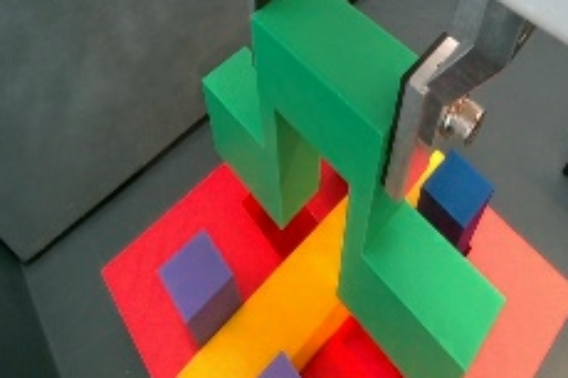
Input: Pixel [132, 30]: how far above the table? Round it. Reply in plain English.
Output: Its height is 7 cm.
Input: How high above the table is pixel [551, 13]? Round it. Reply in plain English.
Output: Its height is 25 cm.
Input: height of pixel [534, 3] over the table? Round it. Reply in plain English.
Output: Its height is 25 cm.
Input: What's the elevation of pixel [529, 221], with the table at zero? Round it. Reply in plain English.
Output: It's 0 cm up.
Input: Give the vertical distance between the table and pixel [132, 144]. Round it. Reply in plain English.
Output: Its height is 2 cm.
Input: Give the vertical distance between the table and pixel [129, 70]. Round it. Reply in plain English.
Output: Its height is 5 cm.
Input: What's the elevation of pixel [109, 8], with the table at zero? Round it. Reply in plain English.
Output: Its height is 9 cm.
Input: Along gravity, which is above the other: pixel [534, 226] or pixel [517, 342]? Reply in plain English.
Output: It's pixel [517, 342].
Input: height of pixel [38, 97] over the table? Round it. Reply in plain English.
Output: It's 7 cm up.
